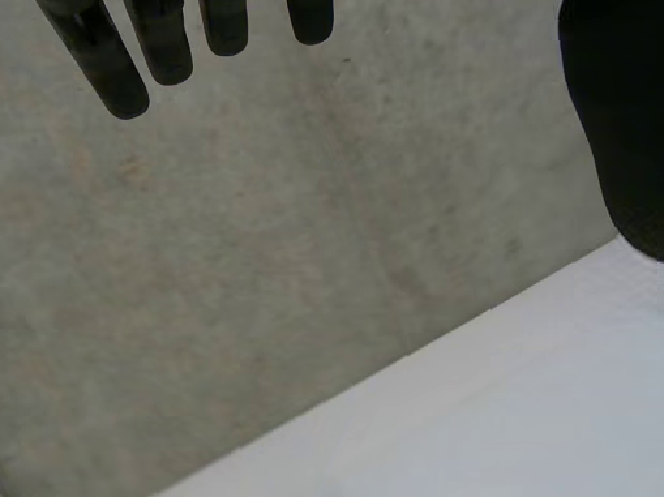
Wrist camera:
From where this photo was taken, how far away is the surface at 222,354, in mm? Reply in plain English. The distance from the camera to the surface at 222,354 is 700 millimetres.
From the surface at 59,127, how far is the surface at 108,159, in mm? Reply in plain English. From the surface at 59,127 to the surface at 108,159 it is 68 millimetres.
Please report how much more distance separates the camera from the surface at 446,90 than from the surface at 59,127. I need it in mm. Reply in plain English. Depth-wise, the surface at 446,90 exceeds the surface at 59,127 by 128 millimetres.
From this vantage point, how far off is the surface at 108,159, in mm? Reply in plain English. Seen from the camera, the surface at 108,159 lies at a depth of 635 millimetres.
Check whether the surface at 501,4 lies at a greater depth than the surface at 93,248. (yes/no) Yes
